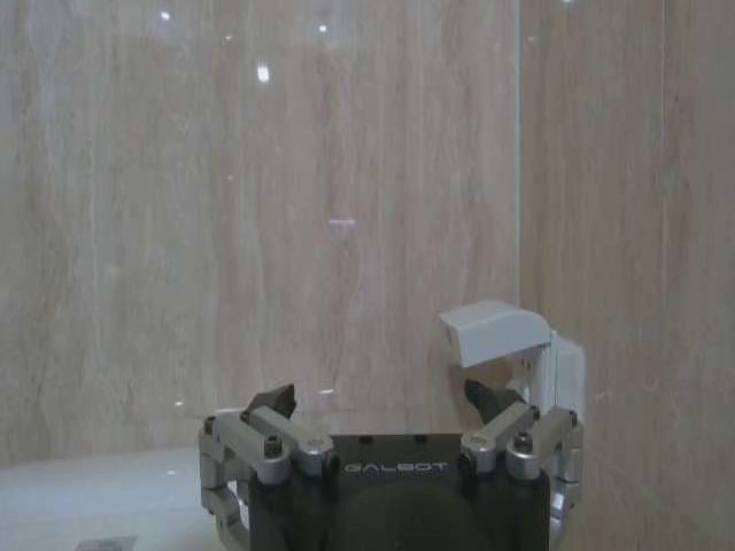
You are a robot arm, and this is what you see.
**How far is pixel x=125, y=75 located from pixel x=627, y=458, in mm? Leave out the unit.**
704

**How far is pixel x=513, y=145 located from pixel x=178, y=136, in mm? Leave out the unit.**
492

**How far is pixel x=130, y=428 located from pixel x=385, y=383, in mm? Leave out the unit.**
347

**From the camera's point of view, which is nearer: pixel x=178, y=136 or pixel x=627, y=458?**
pixel x=627, y=458

**Order pixel x=130, y=428 and pixel x=513, y=145 by distance to the camera: which is closest?**
pixel x=130, y=428

**Could you estimate how far pixel x=125, y=75 is from the camera, in mm? Leave out the unit.**
511

